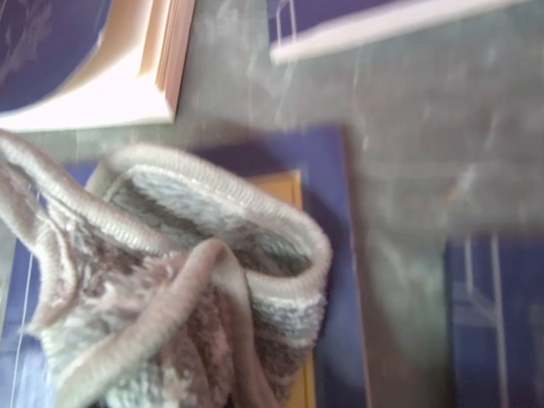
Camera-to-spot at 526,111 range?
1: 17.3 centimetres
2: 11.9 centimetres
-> 2
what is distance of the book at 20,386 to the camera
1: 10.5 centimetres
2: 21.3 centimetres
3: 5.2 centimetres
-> 1
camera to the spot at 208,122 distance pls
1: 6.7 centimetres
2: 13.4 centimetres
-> 2
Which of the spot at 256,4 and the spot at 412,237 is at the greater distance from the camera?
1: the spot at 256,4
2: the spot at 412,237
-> 1
